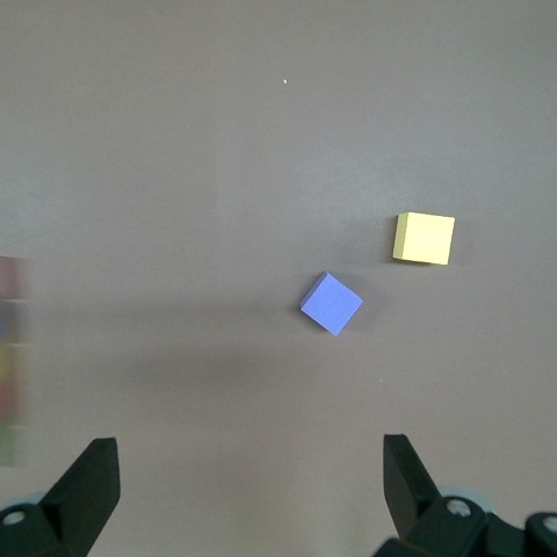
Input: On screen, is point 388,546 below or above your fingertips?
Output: Below.
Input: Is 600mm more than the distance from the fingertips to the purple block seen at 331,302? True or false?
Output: True.
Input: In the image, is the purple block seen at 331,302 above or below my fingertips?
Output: Above.
